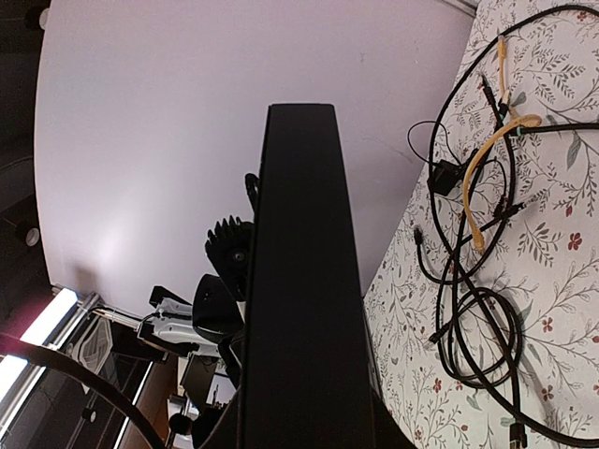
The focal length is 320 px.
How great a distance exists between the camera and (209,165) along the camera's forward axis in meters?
0.656

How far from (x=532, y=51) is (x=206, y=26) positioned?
56.1 cm

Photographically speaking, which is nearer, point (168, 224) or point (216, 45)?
point (216, 45)

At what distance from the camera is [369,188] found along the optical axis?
0.678 meters

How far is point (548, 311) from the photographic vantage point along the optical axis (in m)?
0.223

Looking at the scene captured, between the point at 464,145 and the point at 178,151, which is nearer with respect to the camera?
the point at 464,145

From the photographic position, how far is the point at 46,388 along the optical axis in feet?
9.373

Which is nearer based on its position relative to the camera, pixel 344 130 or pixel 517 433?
pixel 517 433

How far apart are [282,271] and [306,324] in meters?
0.014

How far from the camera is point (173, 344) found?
1.519ft

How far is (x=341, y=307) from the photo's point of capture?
6.9cm

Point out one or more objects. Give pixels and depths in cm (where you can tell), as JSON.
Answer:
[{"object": "switch", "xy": [445, 178], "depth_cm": 45.1}, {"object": "yellow cable", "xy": [474, 159]}]

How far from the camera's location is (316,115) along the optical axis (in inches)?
4.49

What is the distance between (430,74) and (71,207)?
0.925 metres

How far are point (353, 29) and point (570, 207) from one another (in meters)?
0.494

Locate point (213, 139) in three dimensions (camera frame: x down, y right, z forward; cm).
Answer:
(-17.2, -18.0, 63.1)

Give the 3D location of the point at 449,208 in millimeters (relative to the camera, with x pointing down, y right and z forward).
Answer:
(-23, 231, 458)

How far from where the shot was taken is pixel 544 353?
212 mm
